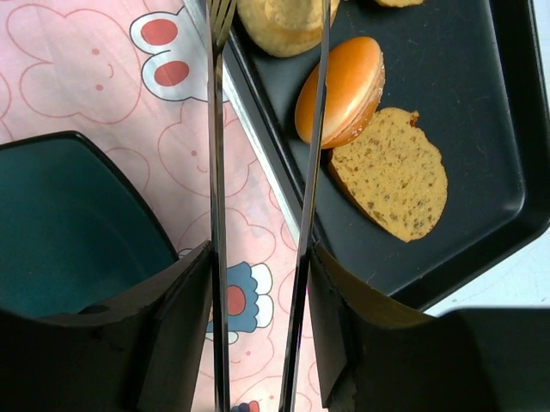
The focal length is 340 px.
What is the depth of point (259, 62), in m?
0.236
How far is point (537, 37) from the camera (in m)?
0.273
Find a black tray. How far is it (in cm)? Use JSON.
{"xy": [462, 59], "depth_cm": 28.3}
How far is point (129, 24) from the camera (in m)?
0.209
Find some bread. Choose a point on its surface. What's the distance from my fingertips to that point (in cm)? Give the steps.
Where the fingertips would meet: pixel (260, 248), depth ≈ 14.9 cm
Bread: pixel (390, 171), depth ≈ 25.9 cm
Forward = object depth − fingertip depth = 25.9 − 14.9 = 11.0 cm
Right of the fingertips ≈ 9.5 cm
Down from the fingertips ≈ -4.7 cm
Distance = √(forward² + right² + down²) = √(11.0² + 9.5² + (-4.7)²) = 15.3 cm
